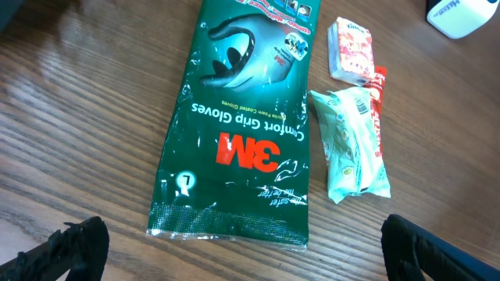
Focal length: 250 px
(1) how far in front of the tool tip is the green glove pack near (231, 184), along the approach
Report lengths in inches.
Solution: 4.3 in.
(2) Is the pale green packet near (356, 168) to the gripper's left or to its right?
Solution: Right.
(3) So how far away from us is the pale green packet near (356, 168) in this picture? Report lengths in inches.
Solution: 9.6 in.
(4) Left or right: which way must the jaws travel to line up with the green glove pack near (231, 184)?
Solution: Left.
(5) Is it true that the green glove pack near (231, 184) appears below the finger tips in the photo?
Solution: No.
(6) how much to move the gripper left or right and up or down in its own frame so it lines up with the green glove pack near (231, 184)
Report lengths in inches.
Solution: 0.6 in to the left / 2.2 in down.
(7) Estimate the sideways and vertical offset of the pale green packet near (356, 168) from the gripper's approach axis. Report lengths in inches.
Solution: 4.1 in to the right / 2.3 in down.
